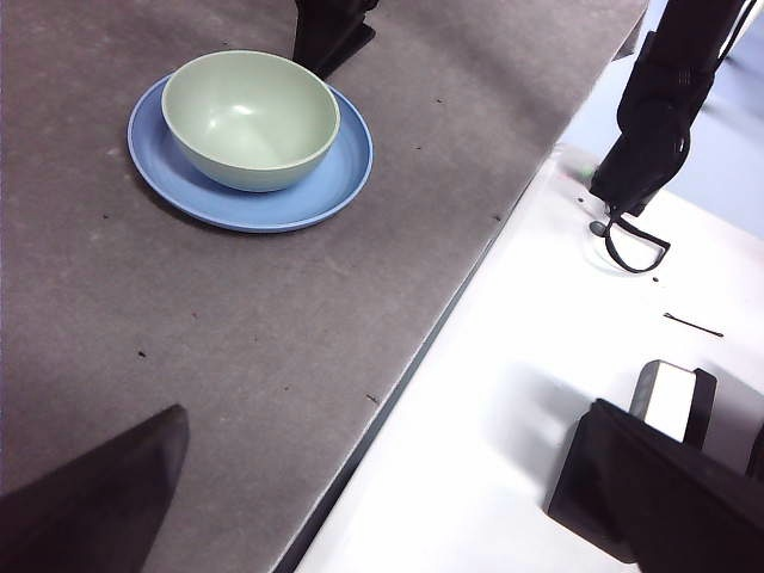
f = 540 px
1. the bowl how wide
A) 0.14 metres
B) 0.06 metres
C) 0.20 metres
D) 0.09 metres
A
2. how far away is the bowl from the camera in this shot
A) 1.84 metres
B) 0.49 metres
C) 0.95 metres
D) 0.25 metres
B
